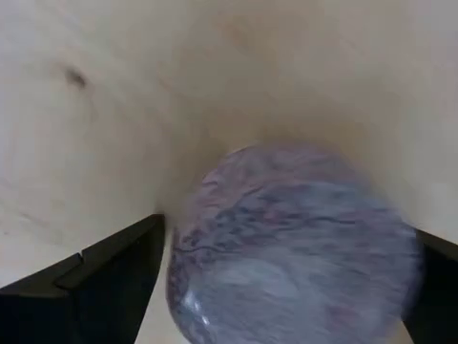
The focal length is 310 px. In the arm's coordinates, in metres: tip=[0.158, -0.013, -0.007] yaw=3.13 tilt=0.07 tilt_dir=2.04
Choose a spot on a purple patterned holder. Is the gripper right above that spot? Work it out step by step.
Purple patterned holder: pixel (295, 251)
Going straight down, the gripper lands at: (266, 226)
Gap right in the image ≈ 0.003 m
Gap up in the image ≈ 0.014 m, after correcting for the viewing angle (in raw pixels, the point is below the landing spot)
Image right, in the arm's axes = (cos(yaw), sin(yaw)) = (cos(3.13), sin(3.13)) = (-1.000, 0.012)
Image up, in the arm's axes = (-sin(yaw), cos(yaw)) = (-0.012, -1.000)
Move = gap right · image right + gap up · image up = 0.003 · (-1.000, 0.012) + 0.014 · (-0.012, -1.000) = (-0.003, -0.014) m
Goal = tip + move = (0.158, -0.013) + (-0.003, -0.014) = (0.155, -0.027) m
Distance to move = √((-0.003)² + (-0.014)²) = 0.014 m
Lined up (within 0.02 m)? 0.014 < 0.02, so yes
